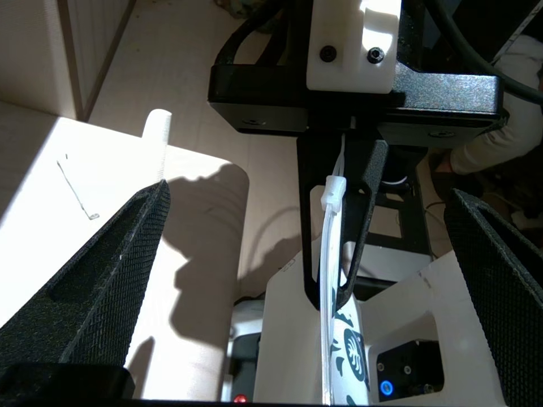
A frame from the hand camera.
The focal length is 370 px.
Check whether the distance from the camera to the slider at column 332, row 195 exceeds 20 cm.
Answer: No
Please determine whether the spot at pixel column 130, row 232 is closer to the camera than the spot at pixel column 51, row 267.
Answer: Yes
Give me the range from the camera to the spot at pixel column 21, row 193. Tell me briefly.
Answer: It's roughly 32.7 cm from the lens.
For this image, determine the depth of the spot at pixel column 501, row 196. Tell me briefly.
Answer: It's 165.7 cm away.
